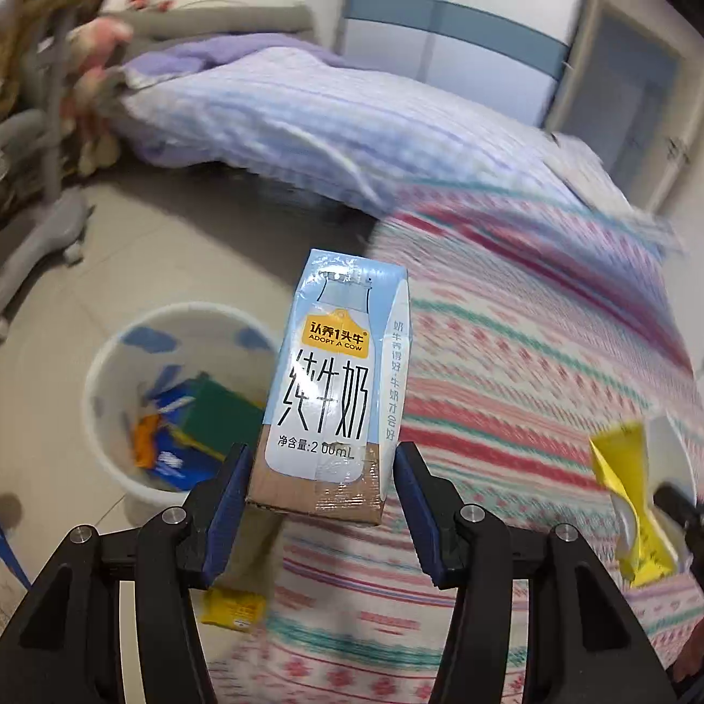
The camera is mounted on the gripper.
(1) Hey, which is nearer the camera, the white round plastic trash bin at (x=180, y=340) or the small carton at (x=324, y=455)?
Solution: The small carton.
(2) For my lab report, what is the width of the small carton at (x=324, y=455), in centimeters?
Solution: Approximately 4.5 centimeters.
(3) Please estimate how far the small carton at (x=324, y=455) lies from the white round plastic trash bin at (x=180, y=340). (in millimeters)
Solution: Approximately 269 millimeters.
